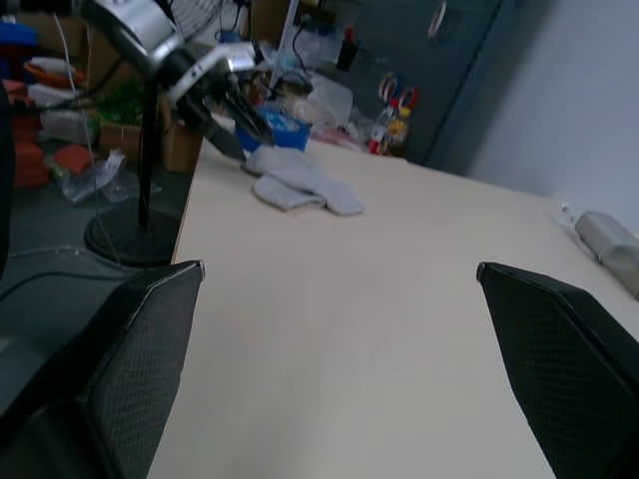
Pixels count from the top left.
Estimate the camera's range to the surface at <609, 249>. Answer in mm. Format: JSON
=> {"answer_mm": 612}
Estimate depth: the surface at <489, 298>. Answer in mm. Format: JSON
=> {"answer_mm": 99}
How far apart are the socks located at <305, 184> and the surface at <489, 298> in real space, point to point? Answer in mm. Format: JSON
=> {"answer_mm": 419}
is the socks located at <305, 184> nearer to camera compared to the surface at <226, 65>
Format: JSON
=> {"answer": false}
